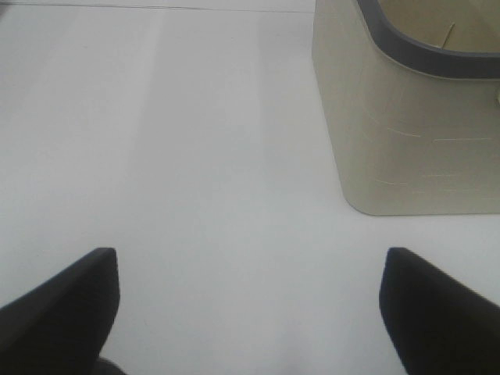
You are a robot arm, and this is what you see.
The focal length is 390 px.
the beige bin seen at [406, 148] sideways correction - Right: 13.2 cm.
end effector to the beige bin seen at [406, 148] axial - 20.2 cm.
